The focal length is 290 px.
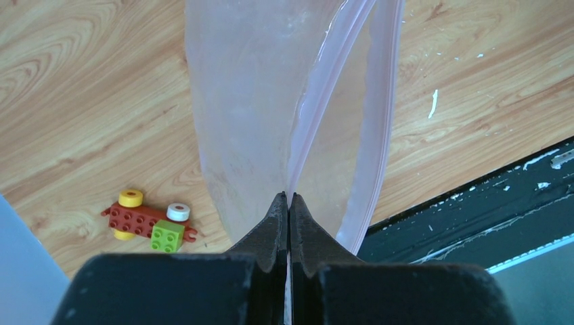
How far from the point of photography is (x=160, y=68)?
34.5 centimetres

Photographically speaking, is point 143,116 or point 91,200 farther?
point 91,200

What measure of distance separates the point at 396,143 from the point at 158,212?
312mm

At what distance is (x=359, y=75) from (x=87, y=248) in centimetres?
43.6

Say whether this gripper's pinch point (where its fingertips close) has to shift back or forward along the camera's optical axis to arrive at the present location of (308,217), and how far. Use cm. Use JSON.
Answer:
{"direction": "back", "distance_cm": 3.9}

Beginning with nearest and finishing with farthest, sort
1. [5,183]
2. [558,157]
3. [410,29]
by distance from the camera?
[410,29], [558,157], [5,183]

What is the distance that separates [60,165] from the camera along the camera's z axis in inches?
14.92

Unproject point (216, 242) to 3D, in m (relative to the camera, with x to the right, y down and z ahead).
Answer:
(-0.103, 0.105, 0.398)

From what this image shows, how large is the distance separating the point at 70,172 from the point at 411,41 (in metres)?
0.456

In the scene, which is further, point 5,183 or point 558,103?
point 5,183

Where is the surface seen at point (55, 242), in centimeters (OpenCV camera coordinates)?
(-33.3, 10.8, 40.7)

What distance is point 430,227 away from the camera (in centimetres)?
38.1

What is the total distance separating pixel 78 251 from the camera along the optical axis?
0.409 m

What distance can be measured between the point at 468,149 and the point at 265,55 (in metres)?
0.270

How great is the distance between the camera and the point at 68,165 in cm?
37.9

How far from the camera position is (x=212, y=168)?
1.191 ft

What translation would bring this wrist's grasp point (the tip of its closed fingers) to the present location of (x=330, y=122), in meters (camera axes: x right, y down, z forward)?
(0.048, -0.070, 0.209)

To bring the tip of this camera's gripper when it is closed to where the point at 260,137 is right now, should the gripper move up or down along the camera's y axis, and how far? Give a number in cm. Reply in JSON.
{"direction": "up", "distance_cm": 5.1}

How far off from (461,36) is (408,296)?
0.377 metres

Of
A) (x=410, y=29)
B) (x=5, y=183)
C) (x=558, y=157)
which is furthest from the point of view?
(x=5, y=183)

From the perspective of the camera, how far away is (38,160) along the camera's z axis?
1.240 feet

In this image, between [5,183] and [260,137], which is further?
[5,183]

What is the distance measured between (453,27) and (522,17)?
0.242 feet

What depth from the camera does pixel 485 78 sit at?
0.334 metres

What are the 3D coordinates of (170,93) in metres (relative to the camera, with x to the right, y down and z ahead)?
(-0.146, -0.086, 0.351)

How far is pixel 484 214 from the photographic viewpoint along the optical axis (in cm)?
37.5

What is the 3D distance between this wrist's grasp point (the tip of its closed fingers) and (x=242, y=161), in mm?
206
